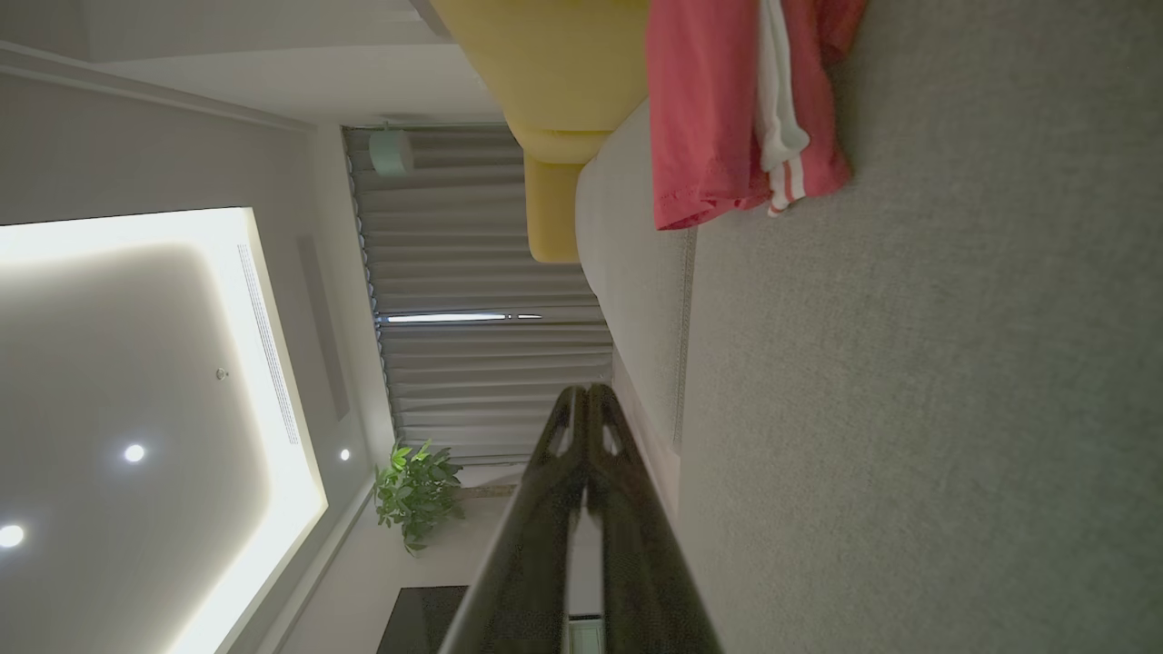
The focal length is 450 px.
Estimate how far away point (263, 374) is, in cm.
293.4
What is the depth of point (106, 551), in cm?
190.5
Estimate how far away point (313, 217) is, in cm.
334.3
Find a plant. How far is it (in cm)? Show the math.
Position in the image: (418, 482)
Edge pixels: (391, 457), (441, 521)
Apparent size = sqrt((441 - 391)**2 + (521 - 457)**2) = 81 px
Real size ~ 63.2 cm
Depth = focal length * real size / apparent size = 450 * 63.2 / 81 = 351.1 cm
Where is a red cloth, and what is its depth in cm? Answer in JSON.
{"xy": [700, 30], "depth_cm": 18.4}
